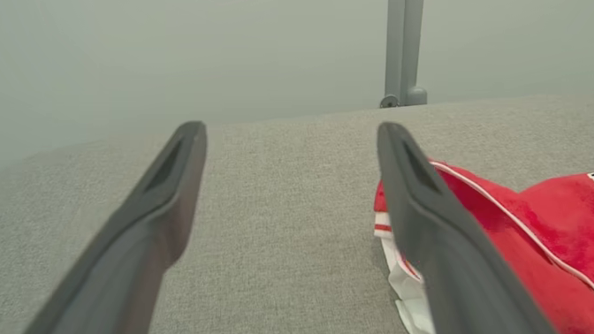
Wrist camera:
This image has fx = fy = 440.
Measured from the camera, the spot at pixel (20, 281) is 31.7 cm away.
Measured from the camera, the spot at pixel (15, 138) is 78.0 cm away.
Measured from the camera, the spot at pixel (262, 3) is 69.7 cm away.
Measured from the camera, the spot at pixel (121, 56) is 71.9 cm away.
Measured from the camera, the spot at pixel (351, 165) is 40.0 cm away.
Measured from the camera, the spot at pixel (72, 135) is 78.9 cm away.
